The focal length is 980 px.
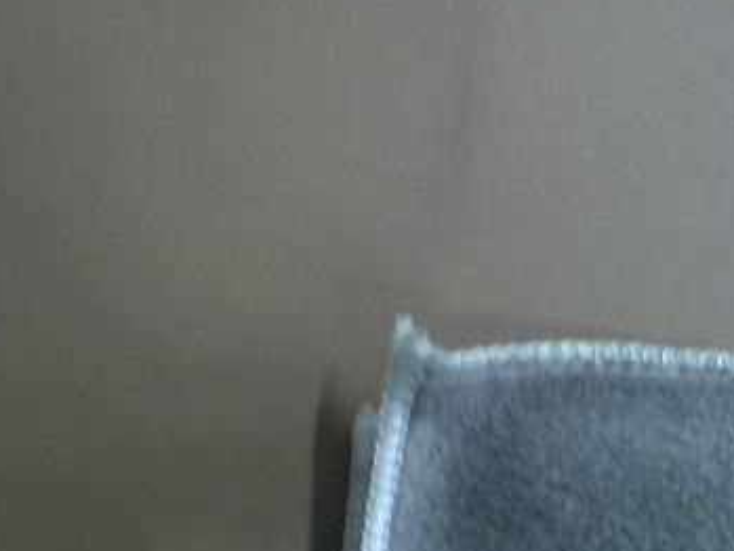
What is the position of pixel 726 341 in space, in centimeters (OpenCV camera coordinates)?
(7.1, 1.3, 19.4)

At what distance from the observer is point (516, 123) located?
192 mm

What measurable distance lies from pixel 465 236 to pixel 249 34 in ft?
0.186

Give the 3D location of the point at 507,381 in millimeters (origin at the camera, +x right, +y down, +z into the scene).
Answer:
(26, 20, 184)

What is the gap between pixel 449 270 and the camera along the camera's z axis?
187 millimetres

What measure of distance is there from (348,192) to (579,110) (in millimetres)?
50

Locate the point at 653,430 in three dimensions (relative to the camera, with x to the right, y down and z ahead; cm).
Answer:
(5.5, 2.9, 18.8)

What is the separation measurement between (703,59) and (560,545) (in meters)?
0.102

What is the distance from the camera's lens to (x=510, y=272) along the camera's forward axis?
0.189 m

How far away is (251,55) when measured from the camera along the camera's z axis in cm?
18.4

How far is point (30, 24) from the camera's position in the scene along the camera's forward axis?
178 mm

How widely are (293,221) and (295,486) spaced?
0.159 feet

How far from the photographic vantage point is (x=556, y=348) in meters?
0.187

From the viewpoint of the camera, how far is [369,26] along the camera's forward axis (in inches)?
7.43

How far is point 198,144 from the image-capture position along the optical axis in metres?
0.182

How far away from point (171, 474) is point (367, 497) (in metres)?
0.035

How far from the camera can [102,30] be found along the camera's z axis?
18.0 cm

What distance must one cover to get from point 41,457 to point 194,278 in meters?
0.040
